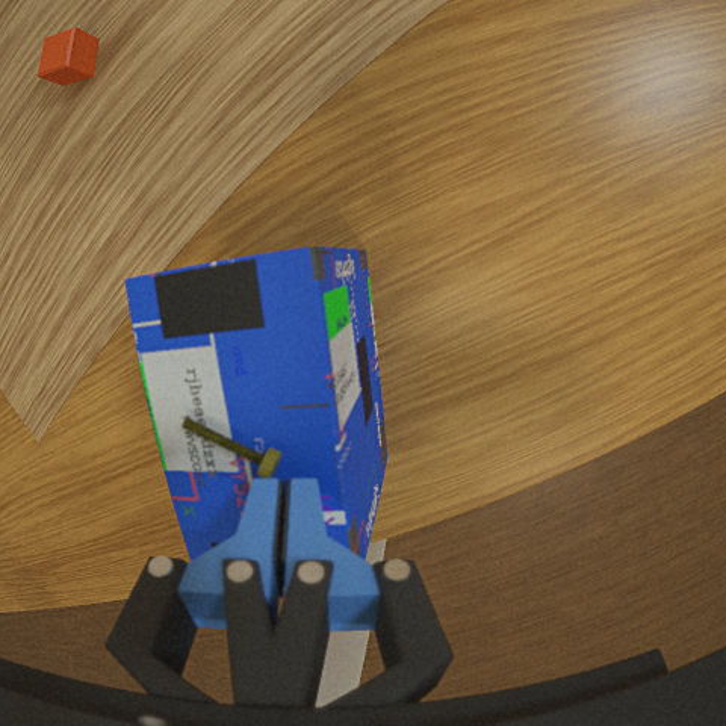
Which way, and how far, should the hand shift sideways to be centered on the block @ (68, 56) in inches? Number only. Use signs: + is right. -4.3
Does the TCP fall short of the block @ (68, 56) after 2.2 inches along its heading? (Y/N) Y
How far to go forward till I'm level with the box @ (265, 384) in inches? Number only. 0.5
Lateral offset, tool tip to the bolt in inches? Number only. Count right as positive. -0.4
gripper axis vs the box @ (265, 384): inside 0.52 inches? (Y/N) N
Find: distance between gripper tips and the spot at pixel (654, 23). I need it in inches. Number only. 9.1
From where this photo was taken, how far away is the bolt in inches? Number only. 4.0
